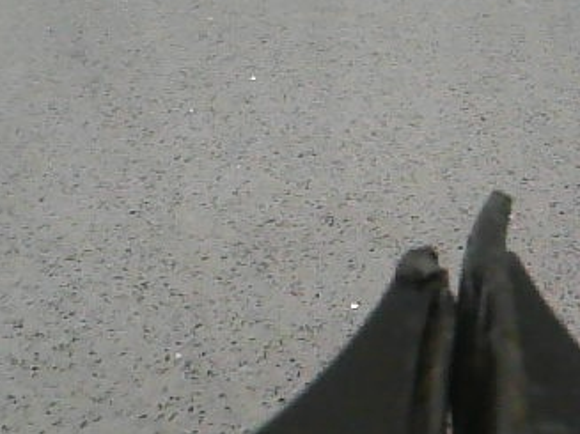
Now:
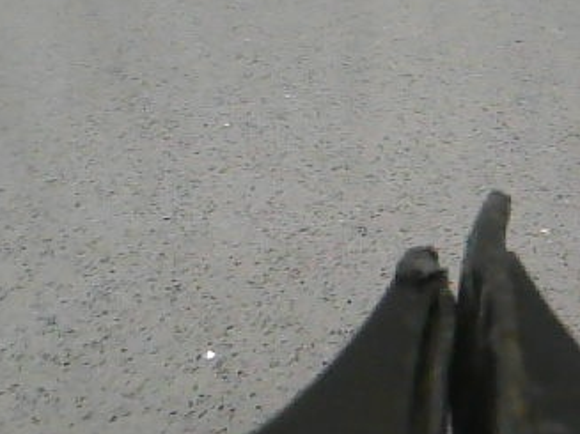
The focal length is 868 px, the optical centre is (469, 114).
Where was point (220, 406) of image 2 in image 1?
[190, 408]
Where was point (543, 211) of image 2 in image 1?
[508, 196]
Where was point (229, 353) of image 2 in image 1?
[198, 352]
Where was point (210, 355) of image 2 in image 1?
[178, 355]
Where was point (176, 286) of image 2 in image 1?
[143, 283]
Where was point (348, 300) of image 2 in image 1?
[316, 293]
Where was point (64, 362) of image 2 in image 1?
[32, 366]
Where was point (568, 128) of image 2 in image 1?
[534, 107]
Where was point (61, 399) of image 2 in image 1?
[30, 406]
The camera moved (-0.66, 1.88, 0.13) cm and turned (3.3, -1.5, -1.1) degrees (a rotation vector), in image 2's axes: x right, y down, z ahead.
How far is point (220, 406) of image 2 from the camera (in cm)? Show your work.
In image 1: (190, 408)
Lens distortion: small
With the camera's turn undone = (190, 408) rotated by (-3.3, 1.5, 1.1) degrees = (203, 457)
Shift in y = 457 - 406 = 51 px
Pixels from centre = 457 - 114 = 343 px
Depth = (focal length * move down - pixels from centre * move ahead) / shift = (868 * 1.88 - 343 * 0.13) / 51 = (1631.84 - 44.59) / 51 = 1587.25 / 51 = 31.1 cm
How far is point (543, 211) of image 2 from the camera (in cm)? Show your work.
In image 1: (508, 196)
Lens distortion: small
With the camera's turn undone = (508, 196) rotated by (-3.3, 1.5, 1.1) degrees = (529, 248)
Shift in y = 248 - 211 = 37 px
Pixels from centre = 248 - 114 = 134 px
Depth = (focal length * move down - pixels from centre * move ahead) / shift = (868 * 1.88 - 134 * 0.13) / 37 = (1631.84 - 17.42) / 37 = 1614.42 / 37 = 43.6 cm
